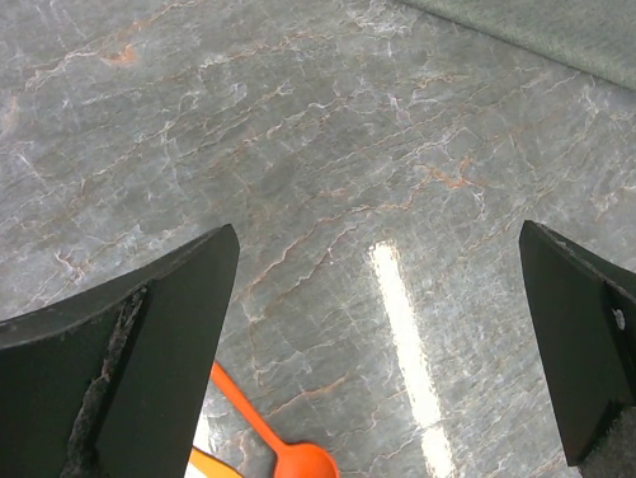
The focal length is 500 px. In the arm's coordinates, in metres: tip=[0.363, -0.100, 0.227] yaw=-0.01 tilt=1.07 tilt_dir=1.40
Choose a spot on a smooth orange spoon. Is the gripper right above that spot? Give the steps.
Smooth orange spoon: pixel (304, 459)
Where the gripper would land: (296, 249)
Error right in the picture ≈ 0.008 m
Error up in the picture ≈ -0.140 m
Picture right, in the arm's axes = (cos(yaw), sin(yaw)) = (cos(-0.01), sin(-0.01)) = (1.000, -0.010)
Picture up, in the arm's axes = (-sin(yaw), cos(yaw)) = (0.010, 1.000)
Move = error right × picture right + error up × picture up = 0.008 × (1.000, -0.010) + (-0.140) × (0.010, 1.000) = (0.007, -0.140) m
New position = tip + move = (0.363, -0.100) + (0.007, -0.140) = (0.370, -0.240) m
Length of the move = √(0.007² + (-0.140)²) = 0.140 m
Lined up (within 0.02 m)? 0.140 ≥ 0.02, so no
